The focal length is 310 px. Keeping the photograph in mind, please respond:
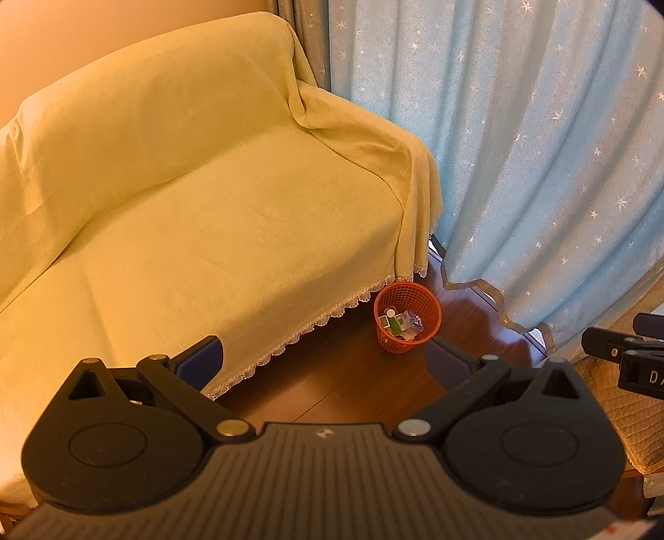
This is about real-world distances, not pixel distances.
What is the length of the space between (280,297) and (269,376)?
0.377 metres

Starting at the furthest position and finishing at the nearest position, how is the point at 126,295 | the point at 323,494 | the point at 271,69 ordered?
1. the point at 271,69
2. the point at 126,295
3. the point at 323,494

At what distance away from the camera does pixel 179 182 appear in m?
0.875

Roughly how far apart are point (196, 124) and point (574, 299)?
127.1 centimetres

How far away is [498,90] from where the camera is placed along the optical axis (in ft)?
1.892

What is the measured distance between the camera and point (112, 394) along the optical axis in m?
0.066

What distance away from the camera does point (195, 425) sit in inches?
2.54

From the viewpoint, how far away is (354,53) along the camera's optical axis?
2.553ft

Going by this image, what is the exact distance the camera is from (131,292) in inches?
25.71

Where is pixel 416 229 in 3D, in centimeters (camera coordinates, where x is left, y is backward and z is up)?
(-26.5, -89.1, 13.6)

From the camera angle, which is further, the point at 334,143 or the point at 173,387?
the point at 334,143

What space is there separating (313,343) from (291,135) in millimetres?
730

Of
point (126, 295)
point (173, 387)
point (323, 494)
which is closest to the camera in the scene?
point (323, 494)

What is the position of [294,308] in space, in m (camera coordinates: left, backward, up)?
(0.085, -0.752, -0.084)

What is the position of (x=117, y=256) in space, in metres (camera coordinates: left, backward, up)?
(0.598, -0.716, 0.050)

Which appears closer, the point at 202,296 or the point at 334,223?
the point at 202,296

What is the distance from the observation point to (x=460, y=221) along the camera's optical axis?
90.1 cm

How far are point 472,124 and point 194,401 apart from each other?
89.8 centimetres

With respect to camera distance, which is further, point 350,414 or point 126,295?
point 350,414

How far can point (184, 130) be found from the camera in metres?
0.776

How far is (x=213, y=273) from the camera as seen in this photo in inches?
27.32

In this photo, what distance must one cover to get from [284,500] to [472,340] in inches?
44.85

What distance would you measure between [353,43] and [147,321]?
98.4 centimetres
